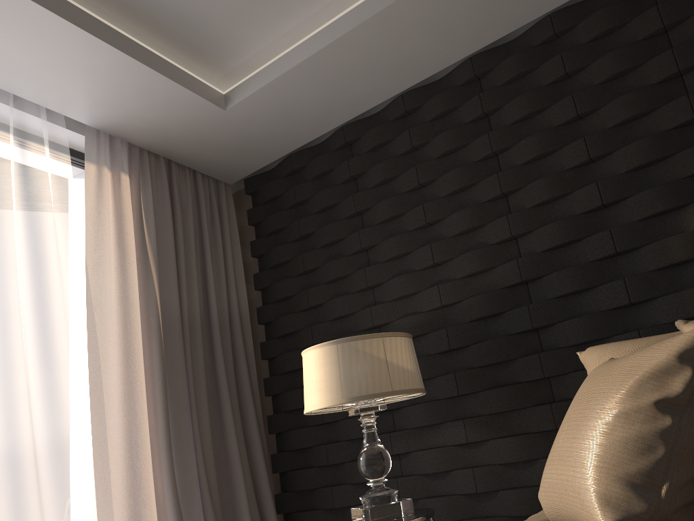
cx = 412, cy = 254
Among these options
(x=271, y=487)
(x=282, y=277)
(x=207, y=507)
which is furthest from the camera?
(x=282, y=277)

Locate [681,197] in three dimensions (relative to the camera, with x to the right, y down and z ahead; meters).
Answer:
(0.98, -0.21, 2.18)

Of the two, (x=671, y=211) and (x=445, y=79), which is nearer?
(x=671, y=211)

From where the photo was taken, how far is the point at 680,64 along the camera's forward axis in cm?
224

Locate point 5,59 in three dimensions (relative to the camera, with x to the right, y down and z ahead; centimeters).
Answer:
(-157, -75, 230)

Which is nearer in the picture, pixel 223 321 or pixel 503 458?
pixel 503 458

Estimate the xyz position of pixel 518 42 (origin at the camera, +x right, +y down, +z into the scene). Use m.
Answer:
(0.48, -0.96, 2.69)

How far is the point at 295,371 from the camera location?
10.4 ft

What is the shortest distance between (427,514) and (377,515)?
0.17 m

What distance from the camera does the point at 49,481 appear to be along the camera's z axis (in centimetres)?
227

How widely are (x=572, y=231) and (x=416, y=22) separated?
3.56 ft

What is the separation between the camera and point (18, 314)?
228 cm

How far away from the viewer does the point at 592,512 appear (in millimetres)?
1088

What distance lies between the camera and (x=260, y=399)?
337 centimetres

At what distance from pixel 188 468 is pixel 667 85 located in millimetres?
2602

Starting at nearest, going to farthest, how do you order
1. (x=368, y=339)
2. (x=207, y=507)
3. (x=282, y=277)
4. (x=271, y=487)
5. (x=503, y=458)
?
1. (x=368, y=339)
2. (x=503, y=458)
3. (x=207, y=507)
4. (x=271, y=487)
5. (x=282, y=277)

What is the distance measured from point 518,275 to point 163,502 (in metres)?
1.79

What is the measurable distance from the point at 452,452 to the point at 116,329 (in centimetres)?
159

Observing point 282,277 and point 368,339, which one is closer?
point 368,339

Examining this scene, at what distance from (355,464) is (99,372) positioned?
3.94ft

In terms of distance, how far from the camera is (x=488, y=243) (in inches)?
103

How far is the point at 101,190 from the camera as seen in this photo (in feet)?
9.10

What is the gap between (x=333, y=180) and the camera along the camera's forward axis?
10.5 feet
